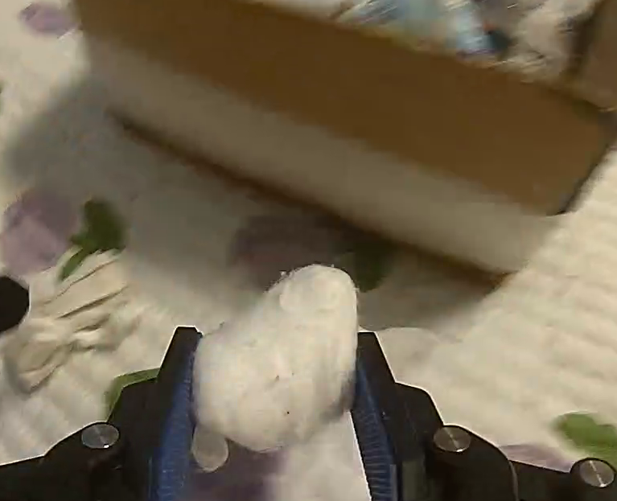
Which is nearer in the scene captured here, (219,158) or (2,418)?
(2,418)

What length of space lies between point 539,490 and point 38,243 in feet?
0.732

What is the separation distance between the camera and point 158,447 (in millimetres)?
76

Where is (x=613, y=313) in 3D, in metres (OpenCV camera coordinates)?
(0.135, 0.030, 0.189)

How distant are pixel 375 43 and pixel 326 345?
0.080 m

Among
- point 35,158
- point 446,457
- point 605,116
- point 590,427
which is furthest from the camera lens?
point 35,158

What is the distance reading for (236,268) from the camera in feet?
0.664

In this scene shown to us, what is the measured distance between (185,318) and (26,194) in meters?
0.114

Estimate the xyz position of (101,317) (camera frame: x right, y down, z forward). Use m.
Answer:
(-0.078, 0.026, 0.176)

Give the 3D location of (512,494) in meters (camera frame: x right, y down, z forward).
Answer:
(0.031, 0.037, 0.064)

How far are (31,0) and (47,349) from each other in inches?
10.78

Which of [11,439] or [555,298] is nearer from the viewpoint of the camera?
[11,439]

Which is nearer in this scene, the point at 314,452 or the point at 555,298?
the point at 314,452

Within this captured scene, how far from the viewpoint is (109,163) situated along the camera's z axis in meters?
0.235

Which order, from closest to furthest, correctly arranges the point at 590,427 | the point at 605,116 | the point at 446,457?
the point at 446,457 < the point at 605,116 < the point at 590,427

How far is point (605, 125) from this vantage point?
0.115m

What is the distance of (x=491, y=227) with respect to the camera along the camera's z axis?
16.8 cm

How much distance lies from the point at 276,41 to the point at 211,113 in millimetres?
53

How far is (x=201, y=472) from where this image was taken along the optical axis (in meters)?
0.156

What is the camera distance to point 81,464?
0.067 meters

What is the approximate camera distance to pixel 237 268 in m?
0.203

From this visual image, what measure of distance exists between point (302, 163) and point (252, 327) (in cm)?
8.7

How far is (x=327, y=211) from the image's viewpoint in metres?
0.208
